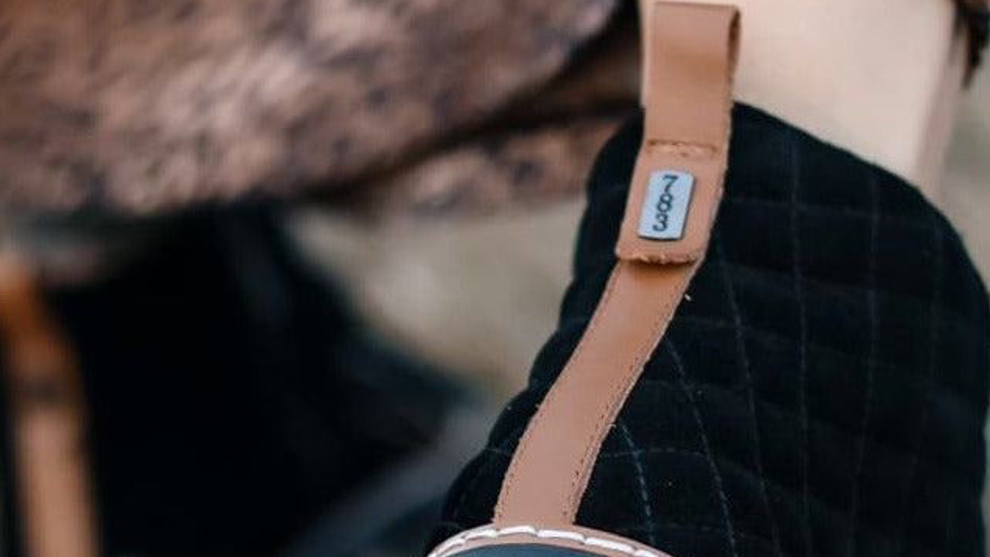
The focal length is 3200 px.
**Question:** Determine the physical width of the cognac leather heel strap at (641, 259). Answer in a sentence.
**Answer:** A grasp on the cognac leather heel strap at (641, 259) requires a jaw opening of about 15 millimeters.

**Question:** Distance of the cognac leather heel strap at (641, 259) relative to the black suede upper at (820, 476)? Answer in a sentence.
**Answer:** A straight line from the black suede upper at (820, 476) to the cognac leather heel strap at (641, 259) would be 53 millimeters long.

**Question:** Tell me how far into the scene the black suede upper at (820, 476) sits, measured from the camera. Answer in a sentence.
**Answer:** The distance from the camera to the black suede upper at (820, 476) comes out to 601 millimeters.

